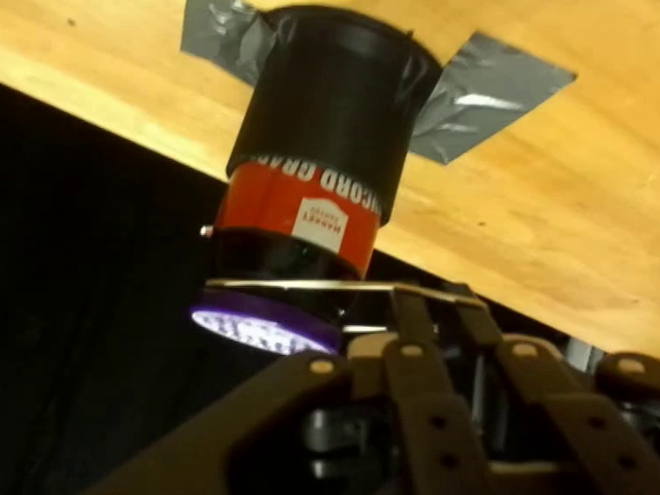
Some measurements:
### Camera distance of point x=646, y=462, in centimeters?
9.0 cm

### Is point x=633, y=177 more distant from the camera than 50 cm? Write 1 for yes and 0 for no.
0

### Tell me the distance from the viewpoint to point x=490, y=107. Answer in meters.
0.309 m

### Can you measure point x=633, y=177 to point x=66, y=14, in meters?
0.313 m

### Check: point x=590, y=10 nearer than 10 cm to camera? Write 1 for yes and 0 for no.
0

